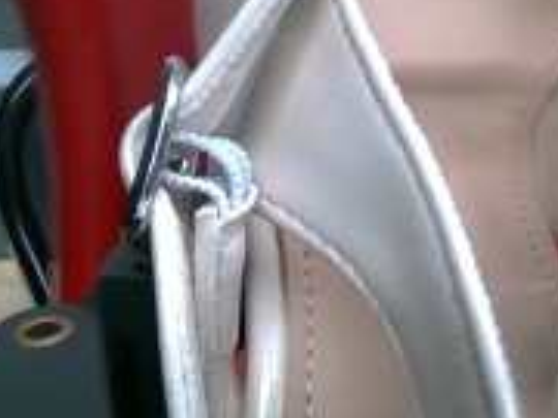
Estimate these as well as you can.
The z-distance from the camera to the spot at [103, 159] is 12.8 cm.
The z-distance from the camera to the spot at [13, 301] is 48.5 cm.
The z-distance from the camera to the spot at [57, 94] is 12.4 cm.
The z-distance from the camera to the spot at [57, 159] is 12.8 cm.
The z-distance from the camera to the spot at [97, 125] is 12.7 cm.
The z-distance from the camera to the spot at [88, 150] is 12.7 cm.
